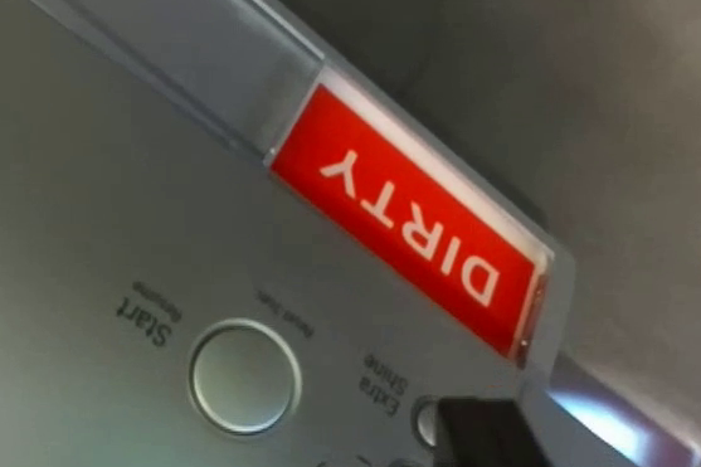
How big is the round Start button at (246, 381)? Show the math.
Physical size: about 2.1 cm
Endpoints: (206, 336), (281, 420)
Apparent size = sqrt((281 - 206)^2 + (420 - 336)^2) = 113 px
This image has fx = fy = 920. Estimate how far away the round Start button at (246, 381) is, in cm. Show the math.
Depth = focal length * physical size / apparent size = 920 * 2.1 / 113 = 17.1 cm
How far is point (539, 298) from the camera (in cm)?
23.7
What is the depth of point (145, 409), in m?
0.165
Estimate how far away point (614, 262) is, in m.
0.989
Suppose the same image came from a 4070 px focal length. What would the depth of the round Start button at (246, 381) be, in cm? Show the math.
Depth = focal length * physical size / apparent size = 4070 * 2.1 / 113 = 75.6 cm
